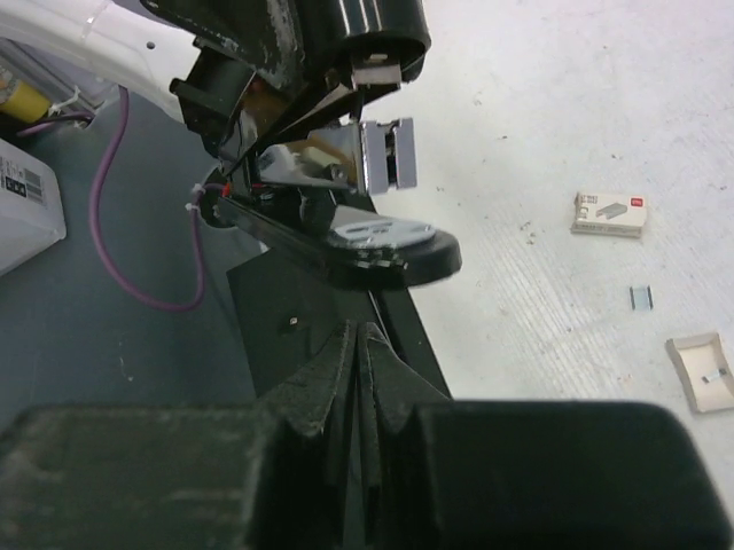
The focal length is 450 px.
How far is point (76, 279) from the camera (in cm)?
54.8
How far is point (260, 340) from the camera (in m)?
0.435
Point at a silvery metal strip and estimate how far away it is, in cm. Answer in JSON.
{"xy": [641, 298], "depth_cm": 34.9}
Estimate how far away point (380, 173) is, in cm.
11.2
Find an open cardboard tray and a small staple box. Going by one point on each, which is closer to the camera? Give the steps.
Open cardboard tray: at (704, 372), depth ≈ 31.8 cm
Small staple box: at (610, 214), depth ≈ 36.1 cm
Compare the depths: 31.8 < 36.1
Closer: open cardboard tray
